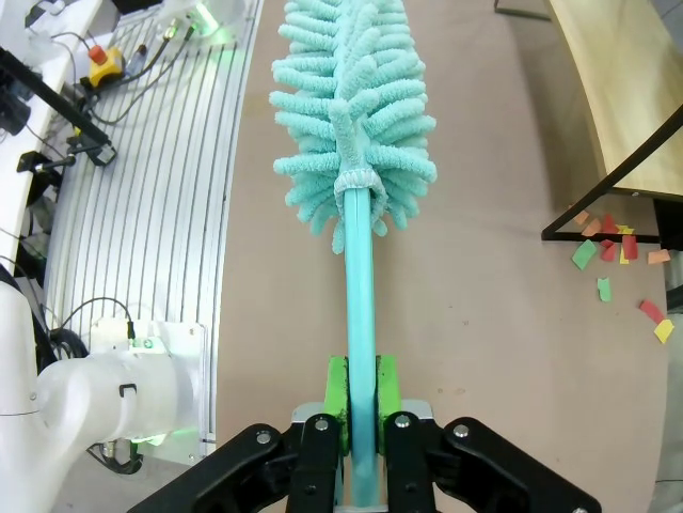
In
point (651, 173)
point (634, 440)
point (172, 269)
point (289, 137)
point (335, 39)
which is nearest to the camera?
point (335, 39)

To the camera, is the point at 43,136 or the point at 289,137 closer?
the point at 289,137

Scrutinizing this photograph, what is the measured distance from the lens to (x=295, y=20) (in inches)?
6.09

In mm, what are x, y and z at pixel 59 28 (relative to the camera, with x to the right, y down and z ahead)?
(-789, -696, 772)

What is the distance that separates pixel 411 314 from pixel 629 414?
30.4cm

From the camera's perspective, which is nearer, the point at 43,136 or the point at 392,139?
the point at 392,139

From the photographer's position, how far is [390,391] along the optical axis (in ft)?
0.40

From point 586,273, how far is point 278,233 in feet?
1.26

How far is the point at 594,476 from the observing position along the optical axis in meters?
0.34

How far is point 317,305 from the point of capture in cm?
45.9

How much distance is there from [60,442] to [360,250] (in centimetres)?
35.2

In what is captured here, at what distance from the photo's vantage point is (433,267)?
0.43m

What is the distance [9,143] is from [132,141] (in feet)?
1.25

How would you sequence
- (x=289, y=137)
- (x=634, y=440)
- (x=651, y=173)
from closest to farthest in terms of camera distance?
1. (x=651, y=173)
2. (x=634, y=440)
3. (x=289, y=137)

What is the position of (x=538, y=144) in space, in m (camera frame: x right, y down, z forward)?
(0.262, -0.154, 0.425)

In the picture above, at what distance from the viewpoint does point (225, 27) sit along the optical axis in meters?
0.71

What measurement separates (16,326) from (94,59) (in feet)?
2.52

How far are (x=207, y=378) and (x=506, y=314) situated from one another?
0.44 meters

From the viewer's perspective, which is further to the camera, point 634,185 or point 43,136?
point 43,136

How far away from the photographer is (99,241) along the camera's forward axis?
686 mm

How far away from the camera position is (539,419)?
37.0 cm

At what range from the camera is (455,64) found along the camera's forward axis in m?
0.47

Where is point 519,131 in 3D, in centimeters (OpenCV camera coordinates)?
(24.0, -17.1, 43.4)
